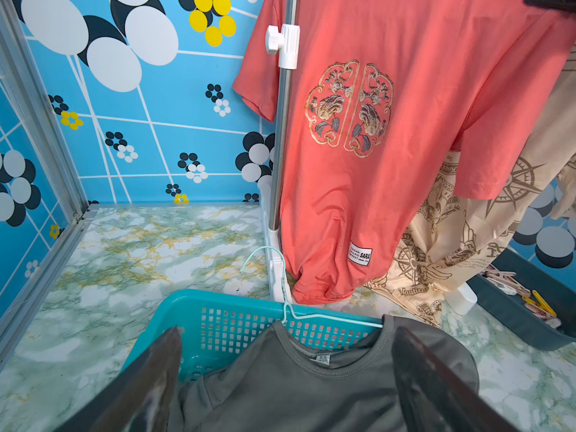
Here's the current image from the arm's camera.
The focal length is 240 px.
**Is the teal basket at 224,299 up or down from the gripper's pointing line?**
down

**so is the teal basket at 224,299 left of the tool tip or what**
yes

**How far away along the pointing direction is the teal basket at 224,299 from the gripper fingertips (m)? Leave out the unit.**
0.184

